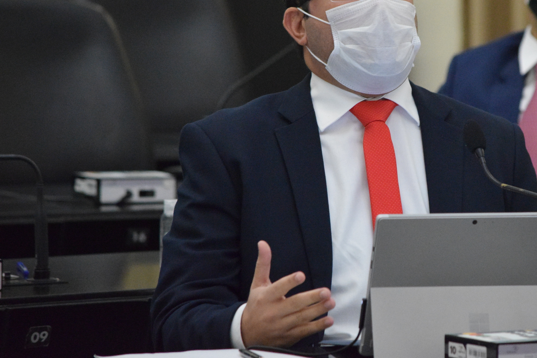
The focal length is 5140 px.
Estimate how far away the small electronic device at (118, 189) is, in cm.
880.0
